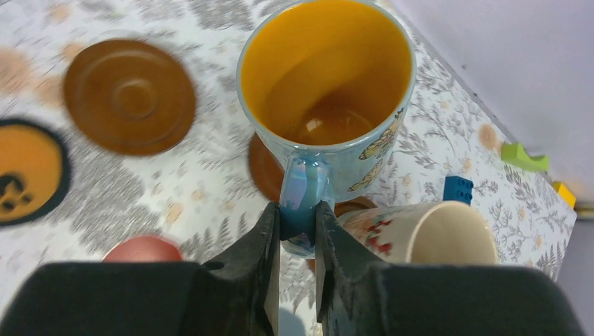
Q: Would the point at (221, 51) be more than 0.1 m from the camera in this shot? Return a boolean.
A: True
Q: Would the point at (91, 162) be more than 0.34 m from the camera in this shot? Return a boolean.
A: False
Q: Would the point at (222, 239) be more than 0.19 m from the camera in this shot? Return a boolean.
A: True
